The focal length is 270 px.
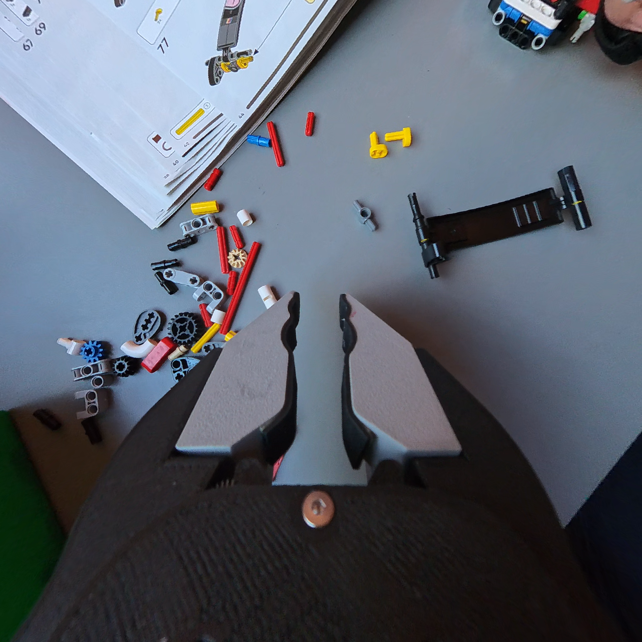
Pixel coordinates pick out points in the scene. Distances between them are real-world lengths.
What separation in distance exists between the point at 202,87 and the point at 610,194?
28.2cm

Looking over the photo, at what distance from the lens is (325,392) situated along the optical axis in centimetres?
17.1

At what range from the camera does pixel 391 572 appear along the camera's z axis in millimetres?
43

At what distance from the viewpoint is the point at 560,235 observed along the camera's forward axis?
180 millimetres

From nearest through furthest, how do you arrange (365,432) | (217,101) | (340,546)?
(340,546) → (365,432) → (217,101)

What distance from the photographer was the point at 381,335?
0.330 ft

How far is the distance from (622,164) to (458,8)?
15.9cm

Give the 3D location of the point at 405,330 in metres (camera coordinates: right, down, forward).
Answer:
(0.055, 0.006, 0.175)

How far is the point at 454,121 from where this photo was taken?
0.612 ft

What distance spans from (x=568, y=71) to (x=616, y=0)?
5.1 centimetres

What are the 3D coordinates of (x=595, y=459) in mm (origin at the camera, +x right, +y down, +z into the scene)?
(171, 86, 168)

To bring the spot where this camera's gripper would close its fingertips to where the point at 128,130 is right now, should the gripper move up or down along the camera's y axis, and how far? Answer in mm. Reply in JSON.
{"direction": "up", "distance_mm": 113}

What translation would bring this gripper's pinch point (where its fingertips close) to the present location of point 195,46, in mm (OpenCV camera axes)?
(-82, -166, 25)

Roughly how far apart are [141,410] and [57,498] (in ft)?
0.232

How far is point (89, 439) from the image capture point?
0.163m

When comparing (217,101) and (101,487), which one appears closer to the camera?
(101,487)

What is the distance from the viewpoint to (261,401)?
0.246 feet

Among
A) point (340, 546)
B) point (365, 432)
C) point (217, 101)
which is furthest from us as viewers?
point (217, 101)

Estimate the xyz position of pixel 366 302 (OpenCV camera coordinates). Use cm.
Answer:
(3.0, -1.2, 17.7)

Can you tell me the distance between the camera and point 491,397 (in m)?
0.171

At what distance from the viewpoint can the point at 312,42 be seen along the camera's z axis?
6.87 inches

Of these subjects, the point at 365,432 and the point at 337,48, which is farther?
the point at 337,48

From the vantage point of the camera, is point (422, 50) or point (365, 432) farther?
point (422, 50)

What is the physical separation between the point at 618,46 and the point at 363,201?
0.166m

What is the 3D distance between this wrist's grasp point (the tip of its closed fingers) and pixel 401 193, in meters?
0.095

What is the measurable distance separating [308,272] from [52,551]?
21.7 cm

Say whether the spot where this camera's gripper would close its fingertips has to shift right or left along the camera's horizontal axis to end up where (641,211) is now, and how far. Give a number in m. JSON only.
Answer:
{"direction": "right", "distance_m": 0.215}
